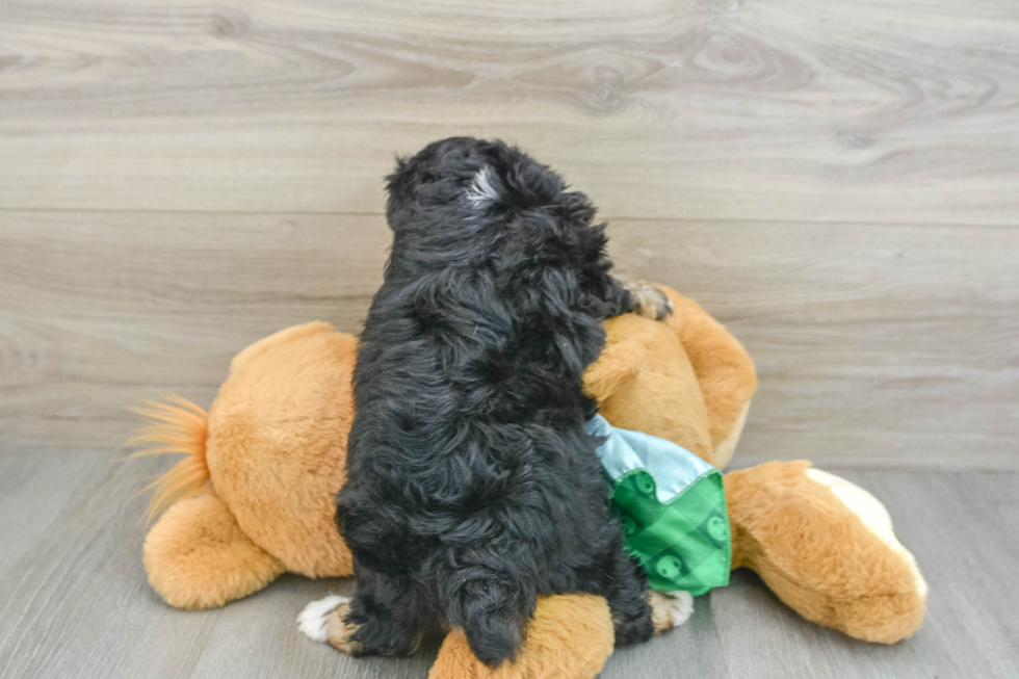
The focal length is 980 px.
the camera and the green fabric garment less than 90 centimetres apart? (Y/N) Y
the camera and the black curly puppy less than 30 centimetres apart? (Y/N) N
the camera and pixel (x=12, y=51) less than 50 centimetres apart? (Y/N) N
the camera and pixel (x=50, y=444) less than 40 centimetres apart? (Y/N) N
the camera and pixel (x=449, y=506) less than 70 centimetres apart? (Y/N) Y
